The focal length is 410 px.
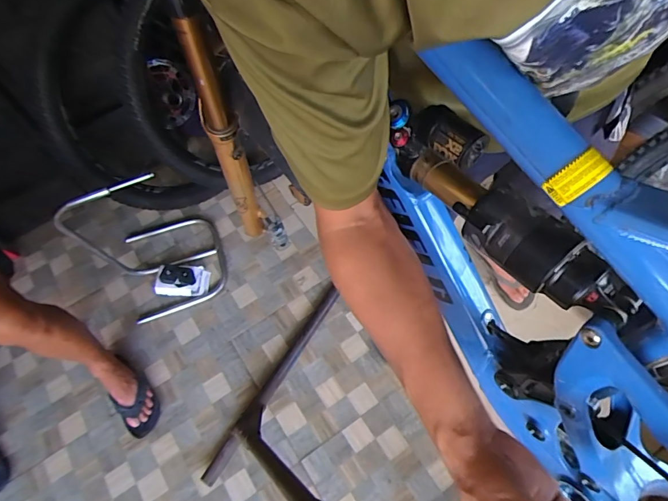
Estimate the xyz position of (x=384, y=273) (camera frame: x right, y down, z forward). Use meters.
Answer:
(0.046, 0.021, 0.371)

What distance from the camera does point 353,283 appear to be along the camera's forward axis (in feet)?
1.21

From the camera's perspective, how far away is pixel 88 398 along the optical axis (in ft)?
3.85

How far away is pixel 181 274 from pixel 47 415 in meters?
0.55

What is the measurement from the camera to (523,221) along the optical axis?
31.6cm

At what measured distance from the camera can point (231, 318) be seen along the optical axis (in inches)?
49.04

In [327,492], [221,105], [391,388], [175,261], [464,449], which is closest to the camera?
[464,449]

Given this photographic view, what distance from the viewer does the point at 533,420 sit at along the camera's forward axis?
1.423 ft

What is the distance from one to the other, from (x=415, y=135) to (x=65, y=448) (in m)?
1.29

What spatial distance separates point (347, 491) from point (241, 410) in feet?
1.15

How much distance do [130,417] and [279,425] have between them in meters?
0.41

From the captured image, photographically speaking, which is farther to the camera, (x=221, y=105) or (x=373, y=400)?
(x=373, y=400)

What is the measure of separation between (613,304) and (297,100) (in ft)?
0.86

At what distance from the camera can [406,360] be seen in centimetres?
35.7

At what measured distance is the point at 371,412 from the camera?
1.12m

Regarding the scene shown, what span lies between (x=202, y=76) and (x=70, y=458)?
111.7 centimetres

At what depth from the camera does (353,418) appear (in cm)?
111.3

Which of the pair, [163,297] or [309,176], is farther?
[163,297]

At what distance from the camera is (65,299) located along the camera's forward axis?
4.198ft

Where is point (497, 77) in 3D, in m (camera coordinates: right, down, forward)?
(0.108, -0.114, 0.275)

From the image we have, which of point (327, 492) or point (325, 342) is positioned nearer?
point (327, 492)

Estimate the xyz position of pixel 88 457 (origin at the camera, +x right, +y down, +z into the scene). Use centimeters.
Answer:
(-67.3, 56.6, 107.7)

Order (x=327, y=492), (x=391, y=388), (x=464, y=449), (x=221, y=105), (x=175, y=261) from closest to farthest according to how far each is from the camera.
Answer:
(x=464, y=449)
(x=221, y=105)
(x=327, y=492)
(x=391, y=388)
(x=175, y=261)
